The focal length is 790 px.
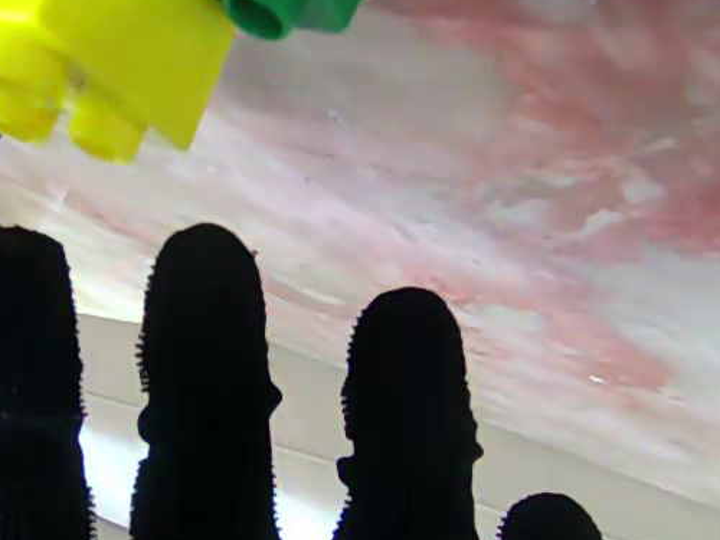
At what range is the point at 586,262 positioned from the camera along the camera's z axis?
0.206 meters

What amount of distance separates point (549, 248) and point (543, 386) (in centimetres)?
12.3

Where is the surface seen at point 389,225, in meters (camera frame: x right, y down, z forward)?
(0.007, -0.012, 0.232)

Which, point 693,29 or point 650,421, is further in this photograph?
point 650,421

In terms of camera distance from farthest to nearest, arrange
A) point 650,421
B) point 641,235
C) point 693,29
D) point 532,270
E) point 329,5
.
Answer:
point 650,421
point 532,270
point 641,235
point 693,29
point 329,5

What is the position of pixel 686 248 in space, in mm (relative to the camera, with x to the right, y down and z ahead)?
(64, -3, 182)

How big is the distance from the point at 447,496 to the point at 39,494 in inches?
2.70

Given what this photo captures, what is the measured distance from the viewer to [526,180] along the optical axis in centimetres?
18.1

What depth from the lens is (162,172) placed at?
10.37 inches

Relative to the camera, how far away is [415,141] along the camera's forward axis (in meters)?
0.182

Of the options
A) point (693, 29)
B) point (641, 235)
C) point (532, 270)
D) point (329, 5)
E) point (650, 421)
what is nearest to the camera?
point (329, 5)

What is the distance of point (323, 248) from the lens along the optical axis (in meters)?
0.274

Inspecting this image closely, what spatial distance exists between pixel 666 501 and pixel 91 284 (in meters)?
0.360

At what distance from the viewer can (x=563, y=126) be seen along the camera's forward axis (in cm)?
15.7

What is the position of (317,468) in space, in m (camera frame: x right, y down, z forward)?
(-0.023, 0.109, 0.428)

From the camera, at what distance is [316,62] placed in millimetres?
167

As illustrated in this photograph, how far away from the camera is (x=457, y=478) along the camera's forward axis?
0.456 ft

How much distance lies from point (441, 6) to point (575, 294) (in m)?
0.111

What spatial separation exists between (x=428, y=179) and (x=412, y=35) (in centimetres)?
5.4

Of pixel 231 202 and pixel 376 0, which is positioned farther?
pixel 231 202

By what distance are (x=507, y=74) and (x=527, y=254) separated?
0.075 metres

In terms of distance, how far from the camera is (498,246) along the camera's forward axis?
218 mm

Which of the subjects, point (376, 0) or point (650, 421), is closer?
point (376, 0)
